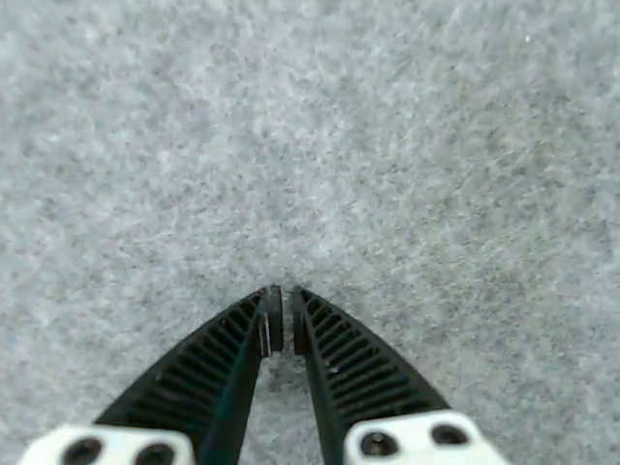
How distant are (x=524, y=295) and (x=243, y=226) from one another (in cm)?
8.6

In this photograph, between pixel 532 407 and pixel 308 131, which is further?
pixel 532 407

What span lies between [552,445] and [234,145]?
142mm

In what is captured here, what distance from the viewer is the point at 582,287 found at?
0.438 feet

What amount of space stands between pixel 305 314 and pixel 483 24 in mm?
86

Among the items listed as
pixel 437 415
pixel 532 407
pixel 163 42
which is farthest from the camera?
pixel 532 407

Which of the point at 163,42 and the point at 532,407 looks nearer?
the point at 163,42

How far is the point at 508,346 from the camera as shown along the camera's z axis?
0.136m

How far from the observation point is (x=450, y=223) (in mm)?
124

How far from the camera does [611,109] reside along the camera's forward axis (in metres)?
0.121

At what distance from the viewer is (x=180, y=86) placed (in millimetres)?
107

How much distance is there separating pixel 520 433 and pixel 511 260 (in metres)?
0.061

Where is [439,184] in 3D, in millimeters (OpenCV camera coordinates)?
(38, -11, 121)

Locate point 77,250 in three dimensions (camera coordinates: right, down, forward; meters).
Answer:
(-0.057, 0.006, 0.114)

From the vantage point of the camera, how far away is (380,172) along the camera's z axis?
11.8cm

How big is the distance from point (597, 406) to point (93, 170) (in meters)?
0.171

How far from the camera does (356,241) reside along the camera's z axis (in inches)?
4.80

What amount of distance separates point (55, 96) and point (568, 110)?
131mm

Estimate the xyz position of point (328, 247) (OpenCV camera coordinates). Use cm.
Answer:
(0.8, 0.6, 12.2)

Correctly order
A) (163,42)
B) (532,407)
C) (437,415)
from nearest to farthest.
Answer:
1. (437,415)
2. (163,42)
3. (532,407)

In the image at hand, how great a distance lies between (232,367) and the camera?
0.095 metres

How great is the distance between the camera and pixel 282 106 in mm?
111
